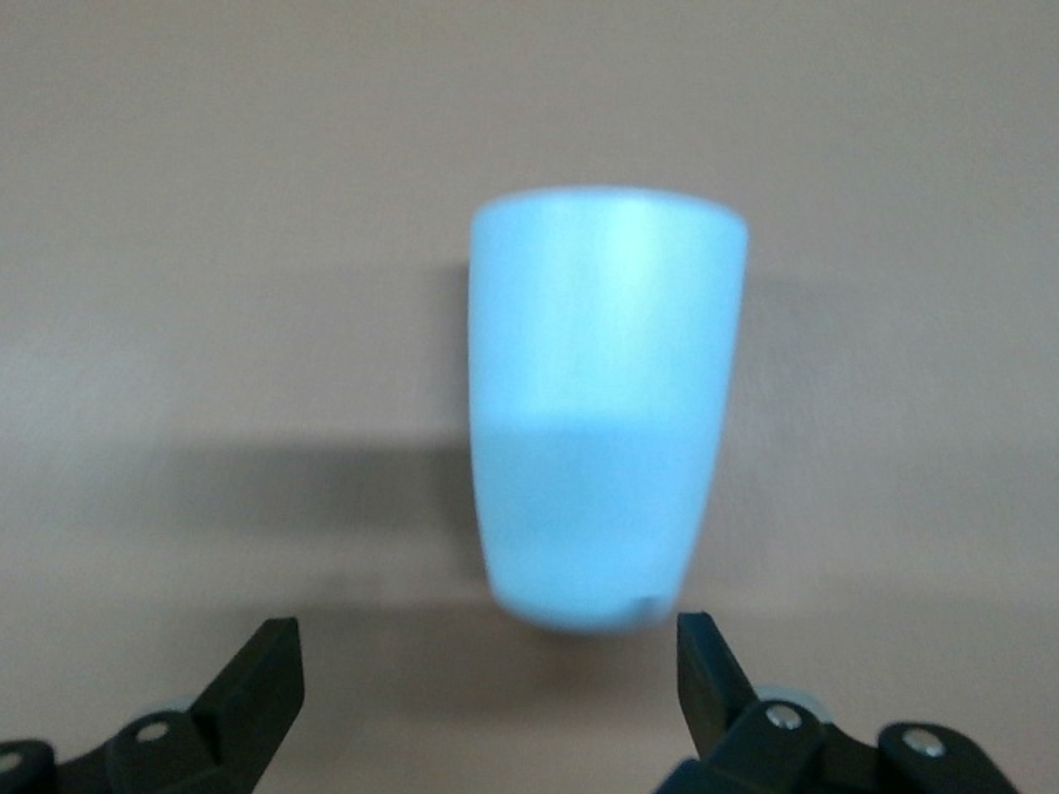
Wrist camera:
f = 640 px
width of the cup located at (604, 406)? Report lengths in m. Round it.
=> 0.06
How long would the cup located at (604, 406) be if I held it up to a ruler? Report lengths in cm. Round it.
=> 10
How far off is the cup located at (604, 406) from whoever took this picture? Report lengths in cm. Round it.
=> 14
